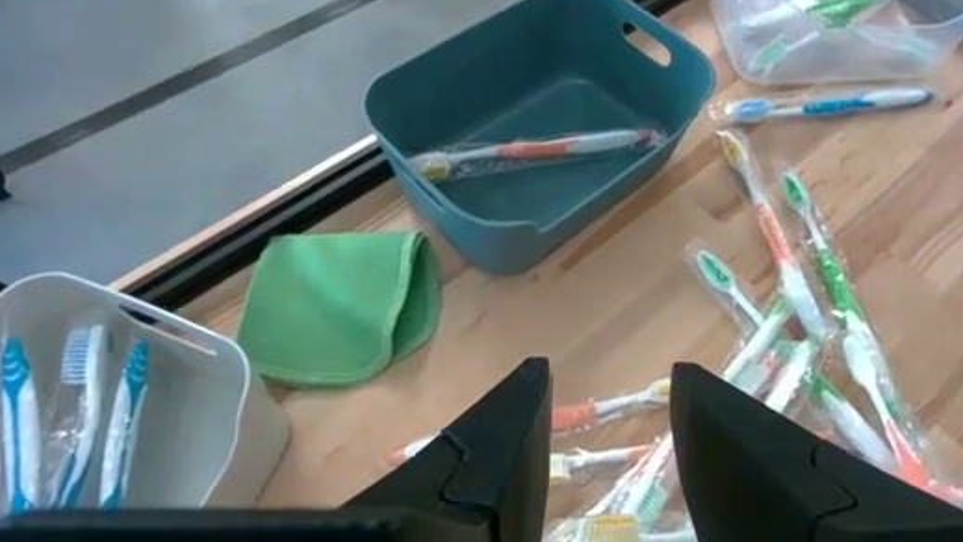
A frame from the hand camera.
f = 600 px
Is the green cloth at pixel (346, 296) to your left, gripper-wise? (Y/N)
Y

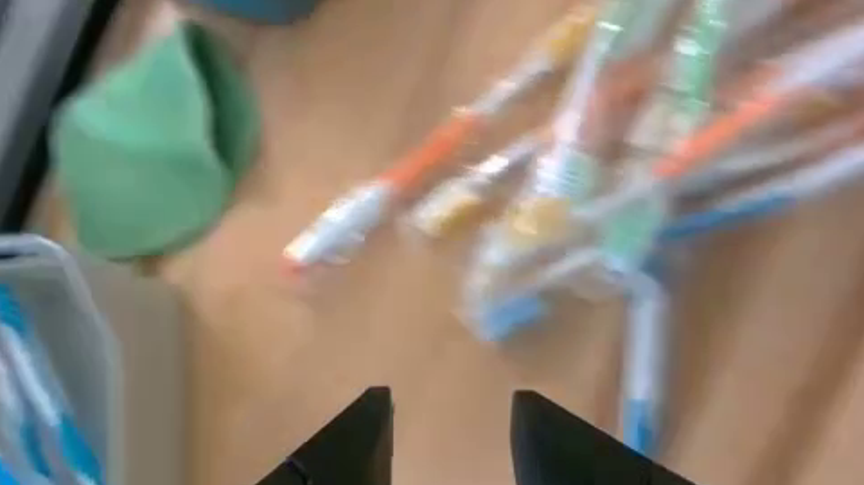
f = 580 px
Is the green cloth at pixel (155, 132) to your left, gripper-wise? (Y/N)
Y

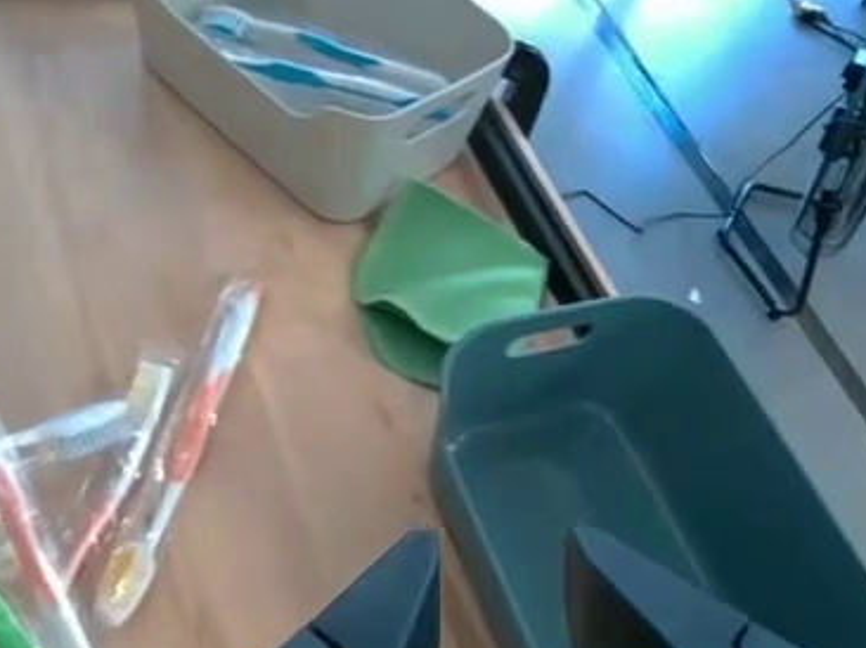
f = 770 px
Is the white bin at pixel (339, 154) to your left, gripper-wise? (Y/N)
Y

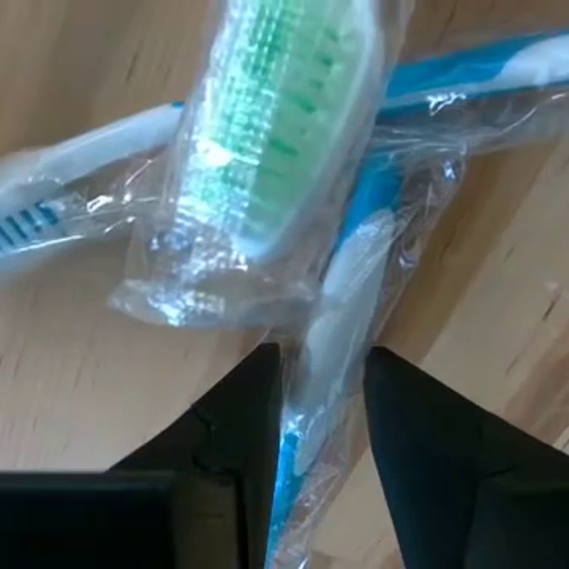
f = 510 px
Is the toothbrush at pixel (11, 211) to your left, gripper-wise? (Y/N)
Y

